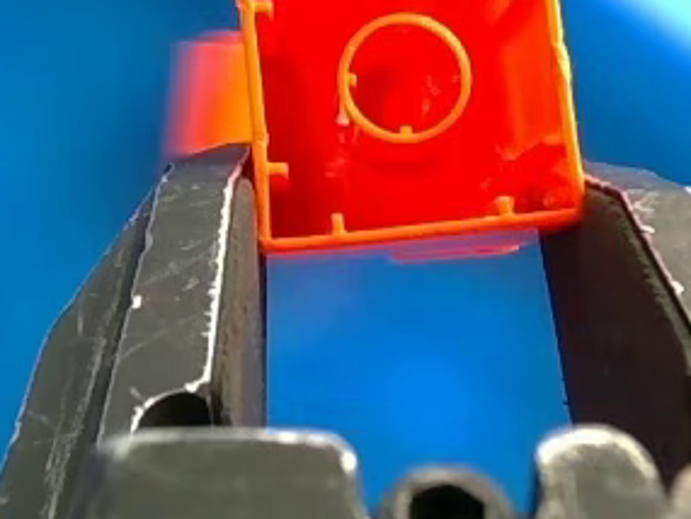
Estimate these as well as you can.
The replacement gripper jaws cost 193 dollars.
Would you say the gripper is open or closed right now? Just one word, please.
Open

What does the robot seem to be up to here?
It seems to be gripping or handling a toy brick between its jaws.

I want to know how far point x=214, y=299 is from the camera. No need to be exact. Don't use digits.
Seven centimetres.

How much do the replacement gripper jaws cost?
193 dollars

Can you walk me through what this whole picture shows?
Two scuffed dark grey jaws reach up from the bottom of the view, with a hollow red-orange plastic piece between their tips. The piece has a raised ring inside it, and a blurry red-orange shape sits behind it on the left. The background is plain bright blue.

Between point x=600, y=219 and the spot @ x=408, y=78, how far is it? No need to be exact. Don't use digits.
Three centimetres.

